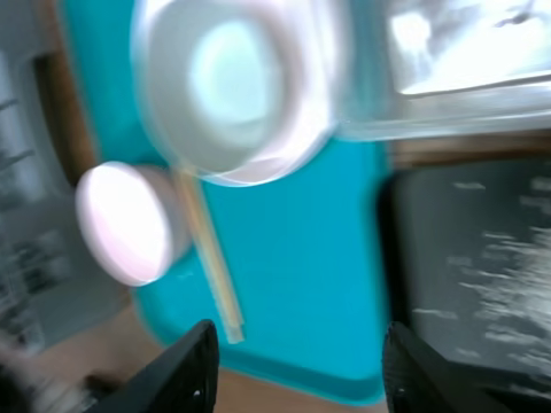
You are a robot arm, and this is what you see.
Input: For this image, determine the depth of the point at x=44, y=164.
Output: 42.2 cm
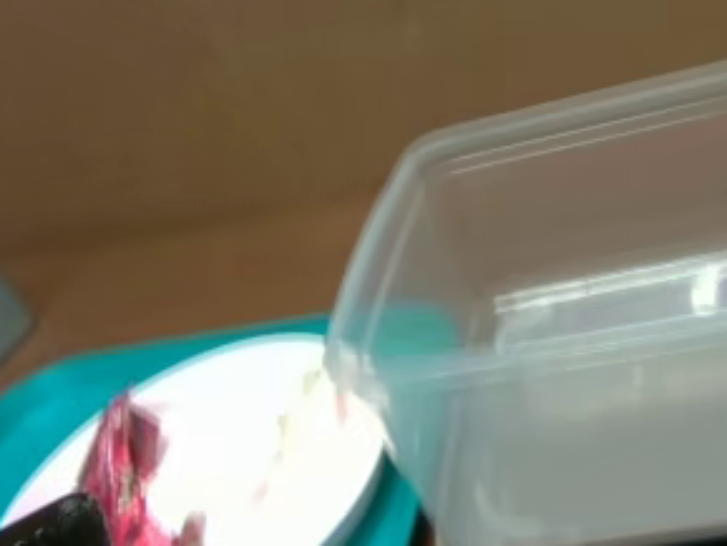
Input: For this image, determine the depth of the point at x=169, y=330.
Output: 57.8 cm
